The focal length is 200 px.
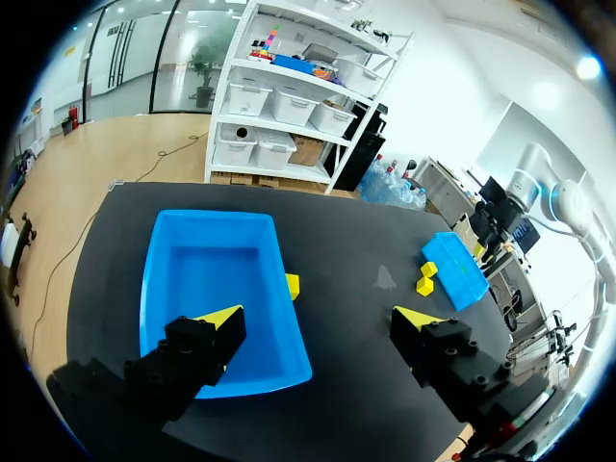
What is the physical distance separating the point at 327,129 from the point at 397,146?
4.233 ft

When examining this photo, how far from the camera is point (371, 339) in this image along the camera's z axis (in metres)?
0.30

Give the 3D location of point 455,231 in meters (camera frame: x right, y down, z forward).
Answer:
(1.289, -0.036, 1.575)

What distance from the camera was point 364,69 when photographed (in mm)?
1073

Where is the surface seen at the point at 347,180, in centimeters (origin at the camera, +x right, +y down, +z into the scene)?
(31.3, -56.6, 202.2)

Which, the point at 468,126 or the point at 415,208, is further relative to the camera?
the point at 468,126

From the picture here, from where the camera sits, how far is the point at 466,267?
53.4 centimetres

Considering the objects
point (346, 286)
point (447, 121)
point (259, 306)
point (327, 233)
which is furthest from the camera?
point (447, 121)

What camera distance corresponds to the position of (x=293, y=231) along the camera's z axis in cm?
39.3

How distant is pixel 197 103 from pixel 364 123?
2167mm

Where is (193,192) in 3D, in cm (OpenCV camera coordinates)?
(-25.1, -8.6, 35.1)

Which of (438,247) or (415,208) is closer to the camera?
(438,247)

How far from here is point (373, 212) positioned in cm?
57.2

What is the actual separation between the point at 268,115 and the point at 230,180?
587 mm

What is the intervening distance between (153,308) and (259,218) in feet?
0.63

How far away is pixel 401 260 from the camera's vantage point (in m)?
0.48

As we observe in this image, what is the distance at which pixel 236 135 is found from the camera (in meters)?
1.24

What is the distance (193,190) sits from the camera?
35.6cm

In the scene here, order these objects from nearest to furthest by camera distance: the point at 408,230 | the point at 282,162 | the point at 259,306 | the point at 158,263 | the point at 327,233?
the point at 158,263
the point at 259,306
the point at 327,233
the point at 408,230
the point at 282,162

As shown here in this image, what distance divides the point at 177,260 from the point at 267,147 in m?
1.33

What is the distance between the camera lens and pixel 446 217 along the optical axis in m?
2.72

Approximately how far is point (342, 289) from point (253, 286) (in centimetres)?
15.3

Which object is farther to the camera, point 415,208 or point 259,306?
point 415,208
